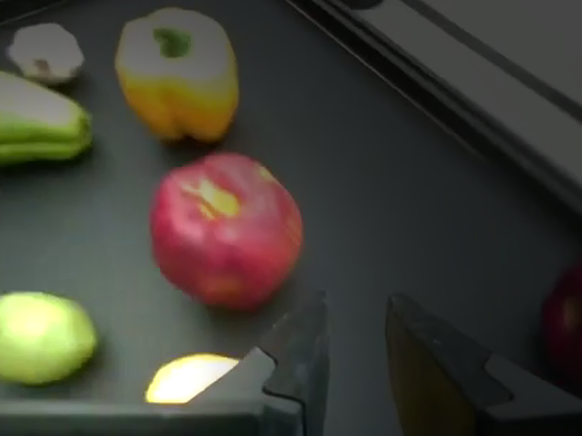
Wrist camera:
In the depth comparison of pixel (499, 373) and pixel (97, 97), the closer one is pixel (499, 373).
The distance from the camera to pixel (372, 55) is 39 cm.
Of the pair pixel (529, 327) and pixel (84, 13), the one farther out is pixel (84, 13).
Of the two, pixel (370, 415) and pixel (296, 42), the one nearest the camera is pixel (370, 415).
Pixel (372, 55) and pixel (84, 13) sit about 29 cm from each other.
